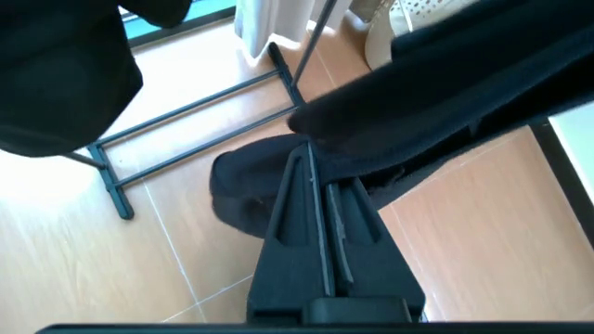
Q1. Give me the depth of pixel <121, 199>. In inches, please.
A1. 41in

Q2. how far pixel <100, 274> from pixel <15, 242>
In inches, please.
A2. 11in

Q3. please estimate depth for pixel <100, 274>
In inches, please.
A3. 39in

